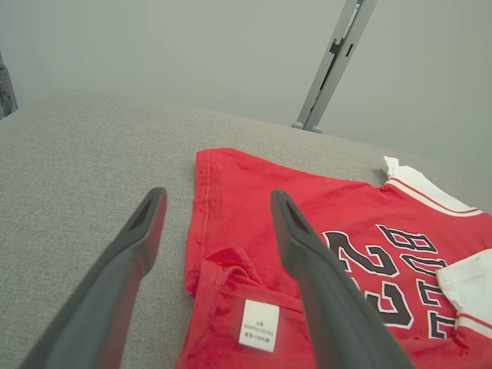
1. In inches, what is the displacement from the camera's optical center to the white care label? Use the axes x right, y up, z backward.
1.5, -3.8, -7.6
